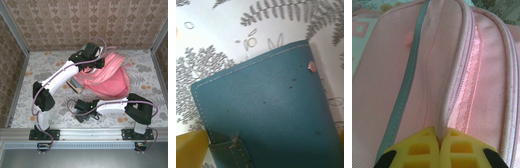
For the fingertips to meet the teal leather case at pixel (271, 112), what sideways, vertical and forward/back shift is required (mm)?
left by 2, up by 23 and back by 4

